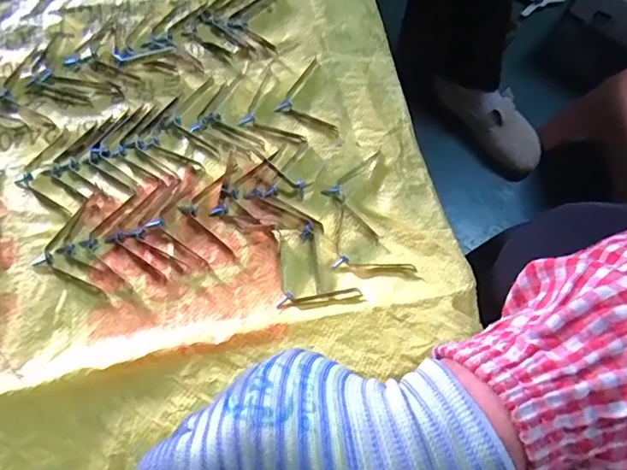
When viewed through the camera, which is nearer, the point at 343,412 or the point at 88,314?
the point at 343,412

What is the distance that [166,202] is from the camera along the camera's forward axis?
37.7cm

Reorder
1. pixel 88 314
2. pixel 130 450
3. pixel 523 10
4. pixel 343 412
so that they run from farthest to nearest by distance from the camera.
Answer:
pixel 523 10, pixel 88 314, pixel 130 450, pixel 343 412

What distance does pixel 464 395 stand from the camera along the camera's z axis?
0.19 metres

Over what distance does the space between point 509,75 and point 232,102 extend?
2.566ft

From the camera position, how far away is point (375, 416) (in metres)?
0.19

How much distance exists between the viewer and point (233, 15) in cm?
44.8

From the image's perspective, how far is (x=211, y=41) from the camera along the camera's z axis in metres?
0.44

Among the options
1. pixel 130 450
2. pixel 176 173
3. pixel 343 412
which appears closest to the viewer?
pixel 343 412

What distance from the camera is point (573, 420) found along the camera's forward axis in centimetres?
18.5

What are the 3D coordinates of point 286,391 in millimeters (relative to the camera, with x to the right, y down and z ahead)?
(-11, 61, 188)

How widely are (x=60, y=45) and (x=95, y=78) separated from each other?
0.05 meters

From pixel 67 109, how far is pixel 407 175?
28.7 cm

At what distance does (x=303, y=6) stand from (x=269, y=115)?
0.405 ft

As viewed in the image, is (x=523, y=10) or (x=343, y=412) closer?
(x=343, y=412)

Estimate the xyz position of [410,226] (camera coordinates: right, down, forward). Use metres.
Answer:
(0.072, -0.006, 0.365)

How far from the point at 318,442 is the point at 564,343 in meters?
0.11

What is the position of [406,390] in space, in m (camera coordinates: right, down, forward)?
(0.040, 0.067, 0.209)

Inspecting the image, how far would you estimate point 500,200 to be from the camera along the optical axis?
865 mm

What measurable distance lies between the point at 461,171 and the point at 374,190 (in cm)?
53.0

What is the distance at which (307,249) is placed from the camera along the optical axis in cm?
36.4

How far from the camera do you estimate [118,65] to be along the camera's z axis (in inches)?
16.48

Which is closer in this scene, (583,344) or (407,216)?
(583,344)
